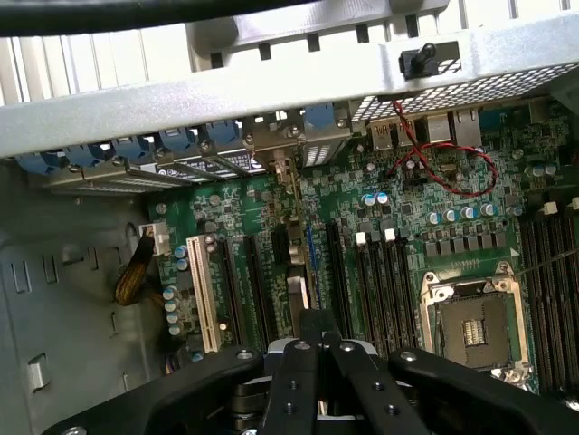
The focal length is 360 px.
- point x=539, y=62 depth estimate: 0.113 m
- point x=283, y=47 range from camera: 0.282 m
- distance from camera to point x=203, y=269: 0.261 m
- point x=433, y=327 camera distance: 0.266 m
